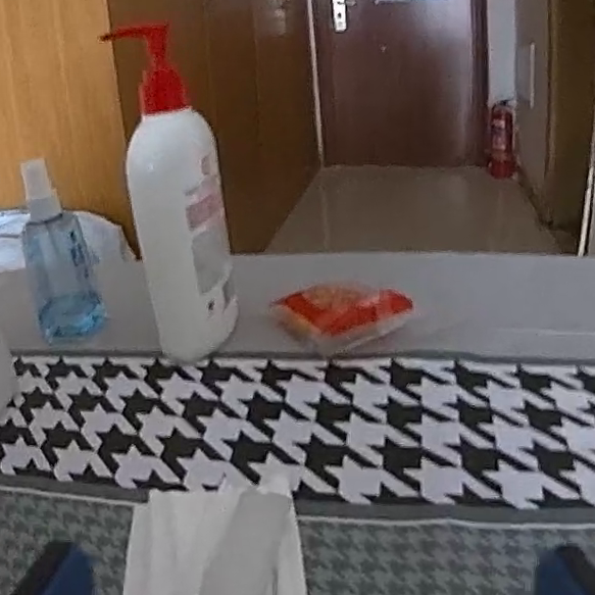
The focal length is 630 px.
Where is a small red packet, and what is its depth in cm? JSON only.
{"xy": [337, 317], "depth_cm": 36.4}
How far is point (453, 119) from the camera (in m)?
3.481
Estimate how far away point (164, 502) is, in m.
0.257
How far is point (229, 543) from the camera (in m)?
0.234
